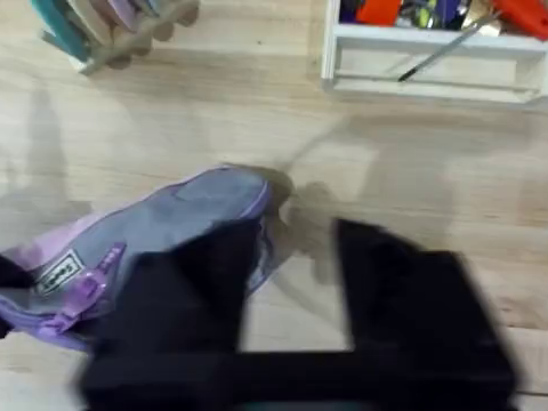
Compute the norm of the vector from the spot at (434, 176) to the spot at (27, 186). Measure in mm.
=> 384 mm
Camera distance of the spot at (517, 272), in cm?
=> 36.2 cm
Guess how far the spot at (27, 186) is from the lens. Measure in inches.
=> 16.3 in
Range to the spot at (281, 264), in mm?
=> 388 mm
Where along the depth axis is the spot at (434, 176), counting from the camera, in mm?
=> 367 mm
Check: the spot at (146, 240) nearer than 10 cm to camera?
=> No
